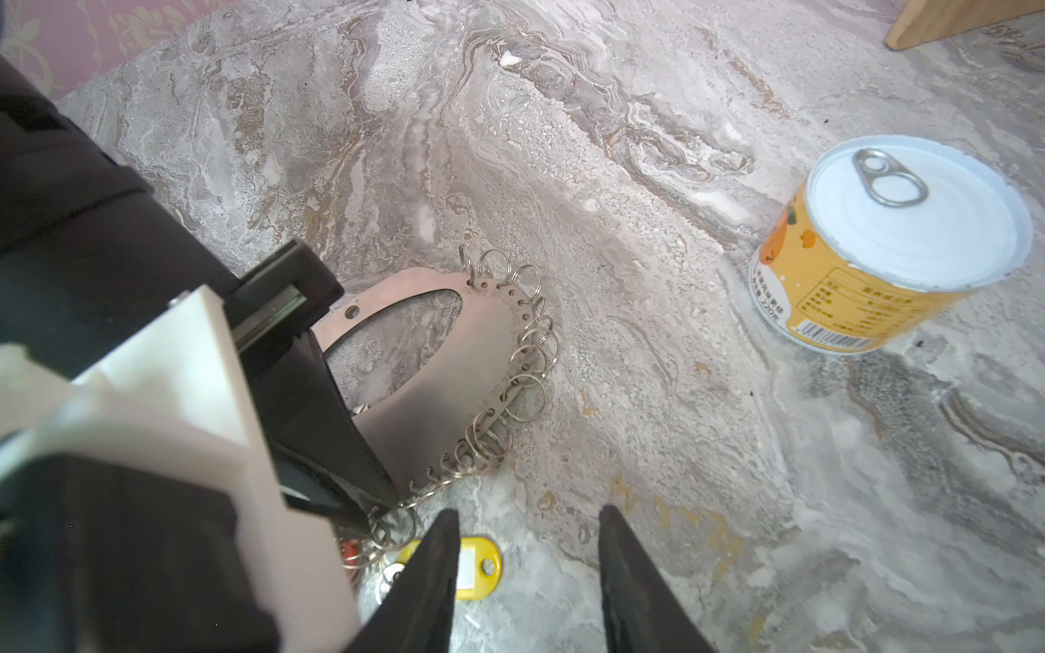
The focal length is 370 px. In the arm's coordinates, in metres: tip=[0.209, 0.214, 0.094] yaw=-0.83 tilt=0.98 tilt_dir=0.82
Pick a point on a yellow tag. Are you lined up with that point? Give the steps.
Yellow tag: pixel (477, 583)
Spot straight below the gripper: (543, 530)
Offset right in the picture ≈ -0.031 m
Offset up in the picture ≈ -0.019 m
Picture right, in the arm's axes = (cos(yaw), sin(yaw)) = (cos(-0.83), sin(-0.83)) = (0.675, -0.738)
Picture up, in the arm's axes = (-sin(yaw), cos(yaw)) = (0.738, 0.675)
Move = offset right × picture right + offset up × picture up = -0.031 × (0.675, -0.738) + (-0.019) × (0.738, 0.675) = (-0.035, 0.010) m
Target = tip + move = (0.209, 0.214) + (-0.035, 0.010) = (0.174, 0.224) m
Length of the move = √((-0.035)² + 0.010²) = 0.036 m
Lined up (within 0.02 m)? 0.036 ≥ 0.02, so no
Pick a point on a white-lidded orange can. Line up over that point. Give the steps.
White-lidded orange can: pixel (905, 225)
Spot straight below the gripper: (543, 530)
Offset right in the picture ≈ 0.150 m
Offset up in the picture ≈ 0.097 m
Picture right, in the arm's axes = (cos(yaw), sin(yaw)) = (cos(-0.83), sin(-0.83)) = (0.675, -0.738)
Picture up, in the arm's axes = (-sin(yaw), cos(yaw)) = (0.738, 0.675)
Move = offset right × picture right + offset up × picture up = 0.150 × (0.675, -0.738) + 0.097 × (0.738, 0.675) = (0.173, -0.045) m
Target = tip + move = (0.209, 0.214) + (0.173, -0.045) = (0.382, 0.169) m
Length of the move = √(0.173² + (-0.045)²) = 0.179 m
Lined up to begin with (within 0.02 m)? 0.179 ≥ 0.02, so no
